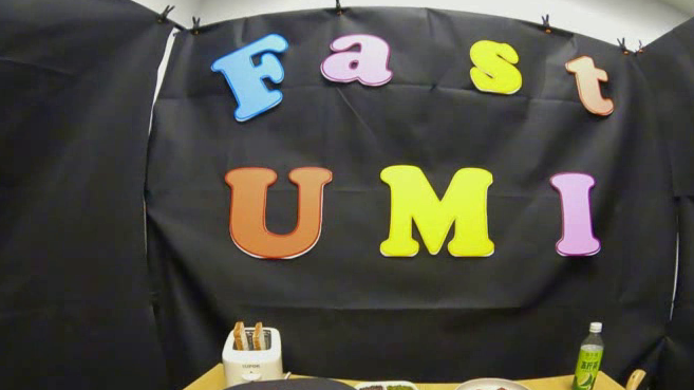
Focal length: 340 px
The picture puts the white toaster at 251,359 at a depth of 21 inches.
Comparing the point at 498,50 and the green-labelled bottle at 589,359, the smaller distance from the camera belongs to the green-labelled bottle at 589,359.
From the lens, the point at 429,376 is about 31 inches away.
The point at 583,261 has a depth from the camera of 32 inches.
